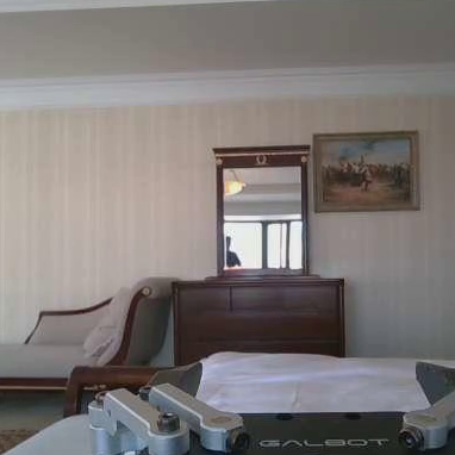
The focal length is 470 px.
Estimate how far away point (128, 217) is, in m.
3.638
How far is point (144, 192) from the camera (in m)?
3.637
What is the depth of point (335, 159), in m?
3.574
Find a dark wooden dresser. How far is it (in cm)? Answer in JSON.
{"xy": [284, 315], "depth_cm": 310.2}
